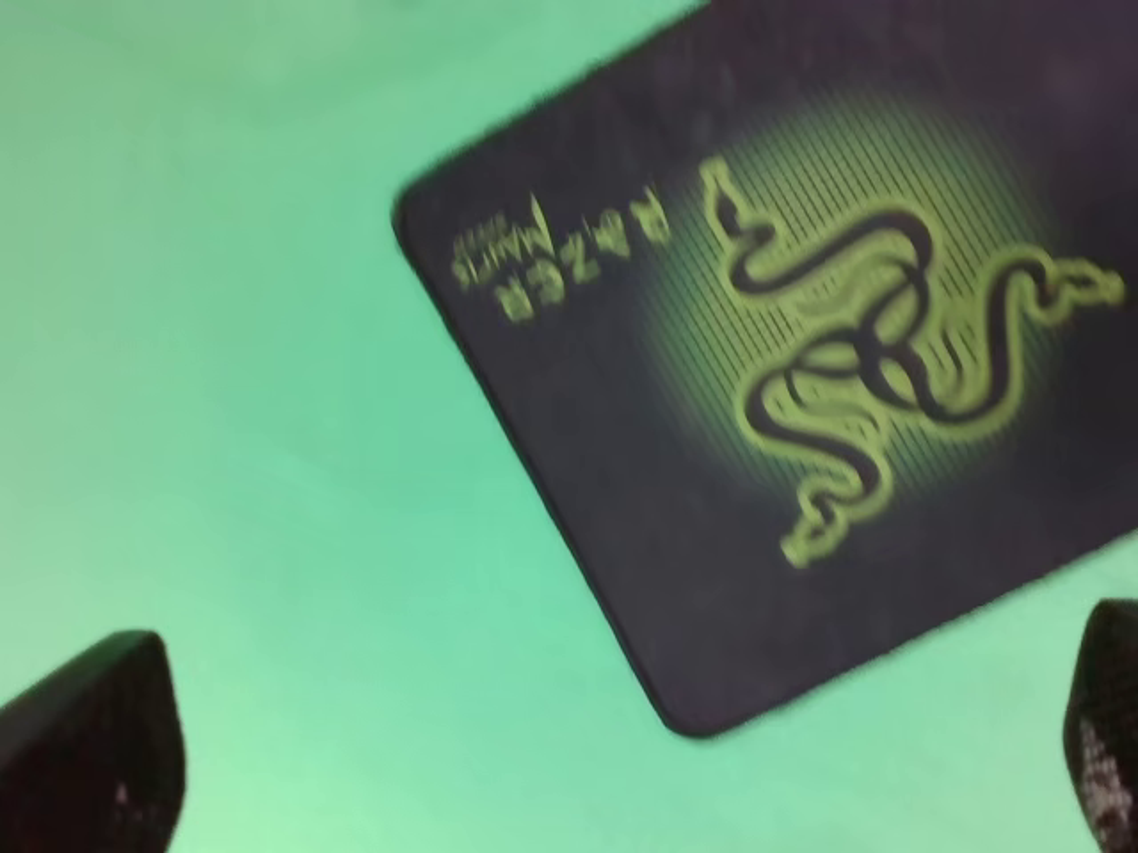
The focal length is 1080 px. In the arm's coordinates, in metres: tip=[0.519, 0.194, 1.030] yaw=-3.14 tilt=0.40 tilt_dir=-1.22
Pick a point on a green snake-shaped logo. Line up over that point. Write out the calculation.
Green snake-shaped logo: pixel (879, 363)
Where the gripper would land: (693, 490)
Offset right in the picture ≈ 0.067 m
Offset up in the picture ≈ 0.047 m
Picture right, in the arm's axes = (cos(yaw), sin(yaw)) = (cos(-3.14), sin(-3.14)) = (-1.000, -0.002)
Picture up, in the arm's axes = (-sin(yaw), cos(yaw)) = (0.002, -1.000)
Move = offset right · picture right + offset up · picture up = 0.067 · (-1.000, -0.002) + 0.047 · (0.002, -1.000) = (-0.067, -0.047) m
New position = tip + move = (0.519, 0.194) + (-0.067, -0.047) = (0.452, 0.147) m
Length of the move = √((-0.067)² + (-0.047)²) = 0.082 m
Lined up to begin with (within 0.02 m)? 0.082 ≥ 0.02, so no
